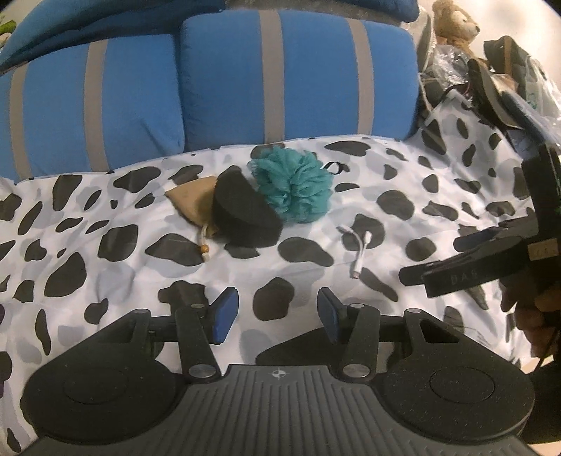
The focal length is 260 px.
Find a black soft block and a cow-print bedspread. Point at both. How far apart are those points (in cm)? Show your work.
Black soft block: at (242, 216), depth ≈ 32.7 cm
Cow-print bedspread: at (92, 247), depth ≈ 32.3 cm
Difference across the image ≈ 24.2 cm
Depth difference = 32.7 - 32.3 = 0.4 cm
Straight-line distance = √(difference across the image² + depth difference²) = √(24.2² + 0.4²) = 24.2 cm
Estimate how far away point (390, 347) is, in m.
0.248
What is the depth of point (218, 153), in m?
0.514
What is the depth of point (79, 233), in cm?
36.4
